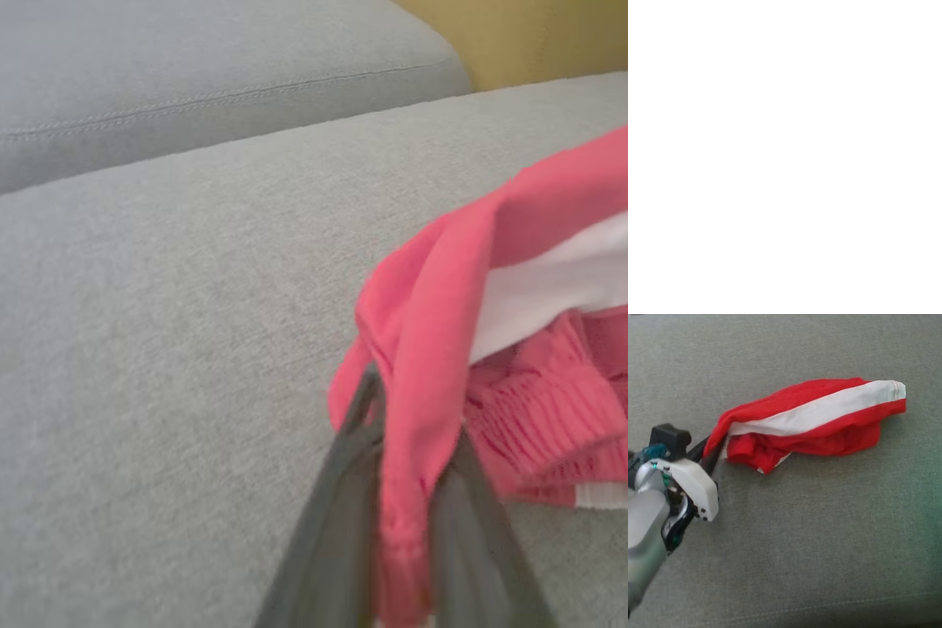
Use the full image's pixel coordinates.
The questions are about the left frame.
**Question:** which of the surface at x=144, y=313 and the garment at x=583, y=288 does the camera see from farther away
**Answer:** The surface at x=144, y=313 is more distant.

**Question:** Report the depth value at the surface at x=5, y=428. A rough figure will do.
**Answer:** Roughly 16 centimeters.

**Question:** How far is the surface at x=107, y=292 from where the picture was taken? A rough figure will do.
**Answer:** Looks like 20 centimeters.

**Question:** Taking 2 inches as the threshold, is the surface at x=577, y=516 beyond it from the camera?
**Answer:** Yes

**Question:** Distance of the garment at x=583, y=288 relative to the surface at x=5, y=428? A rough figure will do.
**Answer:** They're about 18 centimeters apart.

